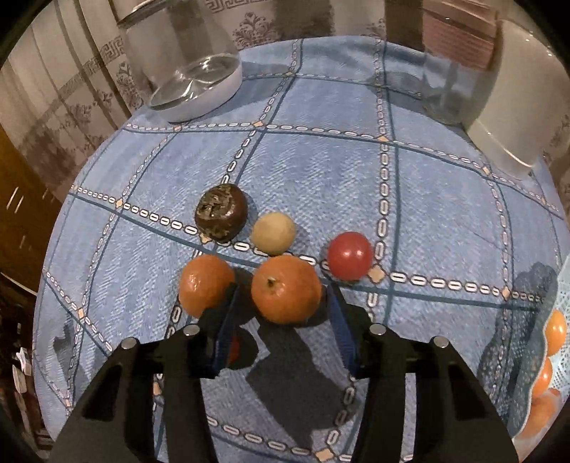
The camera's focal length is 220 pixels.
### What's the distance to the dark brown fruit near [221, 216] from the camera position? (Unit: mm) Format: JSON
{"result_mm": 146}

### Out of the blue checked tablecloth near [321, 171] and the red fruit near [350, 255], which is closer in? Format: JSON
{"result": "red fruit"}

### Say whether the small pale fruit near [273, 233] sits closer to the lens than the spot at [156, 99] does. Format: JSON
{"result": true}

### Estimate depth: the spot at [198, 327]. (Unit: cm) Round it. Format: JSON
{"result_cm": 8}

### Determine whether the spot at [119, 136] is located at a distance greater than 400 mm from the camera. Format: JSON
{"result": false}

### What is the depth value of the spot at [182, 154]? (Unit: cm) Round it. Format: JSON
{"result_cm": 21}

